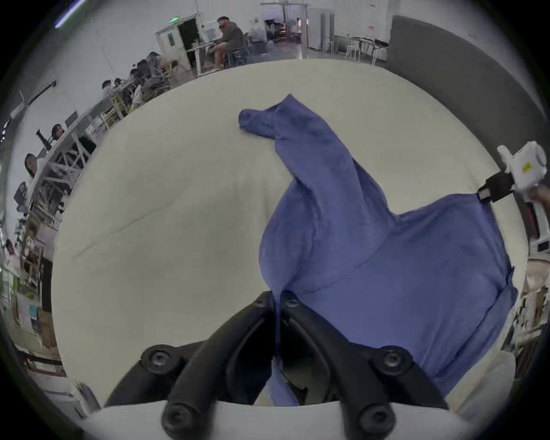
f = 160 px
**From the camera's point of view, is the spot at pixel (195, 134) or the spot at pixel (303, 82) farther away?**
Between the spot at pixel (303, 82) and the spot at pixel (195, 134), the more distant from the lens is the spot at pixel (303, 82).

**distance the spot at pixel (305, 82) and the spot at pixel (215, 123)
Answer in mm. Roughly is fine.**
The direct distance between the spot at pixel (305, 82) and the spot at pixel (215, 123) works out to 327 millimeters.

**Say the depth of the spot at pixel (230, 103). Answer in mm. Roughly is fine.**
The picture puts the spot at pixel (230, 103) at a depth of 347 millimeters.

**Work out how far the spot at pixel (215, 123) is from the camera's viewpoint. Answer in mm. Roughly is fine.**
The estimated depth of the spot at pixel (215, 123) from the camera is 303 millimeters.

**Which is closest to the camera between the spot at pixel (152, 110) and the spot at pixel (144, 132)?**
In the comparison between the spot at pixel (152, 110) and the spot at pixel (144, 132), the closer to the camera is the spot at pixel (144, 132).

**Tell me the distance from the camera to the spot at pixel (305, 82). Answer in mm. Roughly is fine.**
From the look of it, the spot at pixel (305, 82) is 389 millimeters from the camera.

